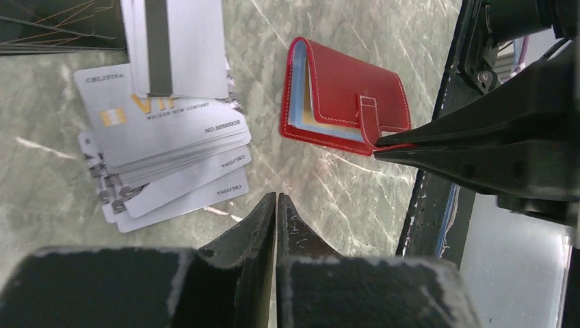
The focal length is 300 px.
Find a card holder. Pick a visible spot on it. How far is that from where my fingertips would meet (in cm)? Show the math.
Where the fingertips would meet: at (277, 200), depth ≈ 14.9 cm
Card holder: at (345, 92), depth ≈ 22.4 cm
Forward = object depth - fingertip depth = 22.4 - 14.9 = 7.5 cm
Right of the fingertips ≈ 4.8 cm
Down from the fingertips ≈ -7.3 cm
Distance = sqrt(forward^2 + right^2 + down^2) = sqrt(7.5^2 + 4.8^2 + (-7.3)^2) = 11.5 cm
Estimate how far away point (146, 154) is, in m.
0.172
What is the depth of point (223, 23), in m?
0.206
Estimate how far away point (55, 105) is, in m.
0.156
